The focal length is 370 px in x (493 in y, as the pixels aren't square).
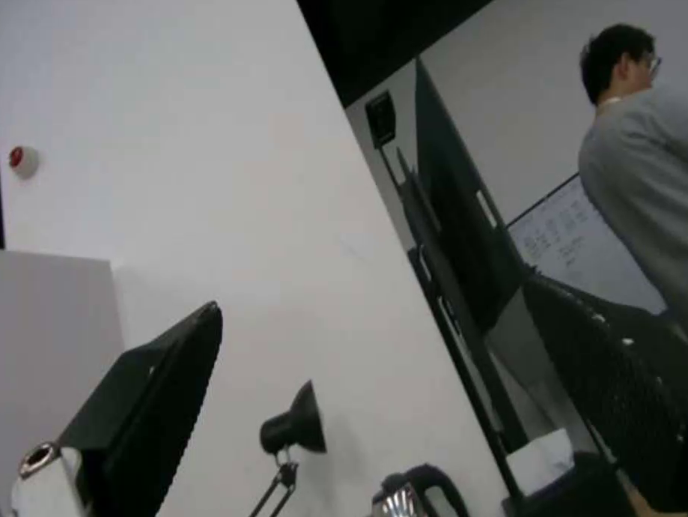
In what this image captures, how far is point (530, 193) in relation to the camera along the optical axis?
10.042 ft

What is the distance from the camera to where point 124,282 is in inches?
46.87

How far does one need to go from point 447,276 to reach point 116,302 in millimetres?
1045

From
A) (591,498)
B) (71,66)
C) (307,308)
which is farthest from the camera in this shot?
(71,66)

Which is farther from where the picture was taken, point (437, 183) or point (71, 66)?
point (71, 66)

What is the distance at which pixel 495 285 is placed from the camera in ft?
3.10

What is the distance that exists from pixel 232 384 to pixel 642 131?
1441 millimetres

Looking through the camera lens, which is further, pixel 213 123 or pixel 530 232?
pixel 530 232

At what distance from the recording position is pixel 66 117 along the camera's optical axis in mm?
1451

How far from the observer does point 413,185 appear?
46.34 inches

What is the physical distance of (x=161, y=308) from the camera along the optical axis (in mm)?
1138

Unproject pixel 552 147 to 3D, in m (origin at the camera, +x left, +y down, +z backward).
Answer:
(-1.764, -0.700, -3.101)

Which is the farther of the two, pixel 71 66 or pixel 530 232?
pixel 530 232

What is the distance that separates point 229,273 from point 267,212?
18.2 centimetres

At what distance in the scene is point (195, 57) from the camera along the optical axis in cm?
134.8

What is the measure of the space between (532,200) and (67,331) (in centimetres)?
316.5

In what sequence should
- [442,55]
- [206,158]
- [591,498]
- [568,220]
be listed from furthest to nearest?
[442,55]
[568,220]
[206,158]
[591,498]

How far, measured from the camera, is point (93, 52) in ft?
4.92

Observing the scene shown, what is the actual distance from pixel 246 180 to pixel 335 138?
0.998ft

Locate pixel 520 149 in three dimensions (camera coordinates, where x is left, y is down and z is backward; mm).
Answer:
(-1518, -699, -3145)

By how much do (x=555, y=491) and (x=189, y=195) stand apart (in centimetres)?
117.4

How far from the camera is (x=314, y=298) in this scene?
1.03m

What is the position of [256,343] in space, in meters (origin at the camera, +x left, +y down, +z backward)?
(0.253, 0.185, -1.037)
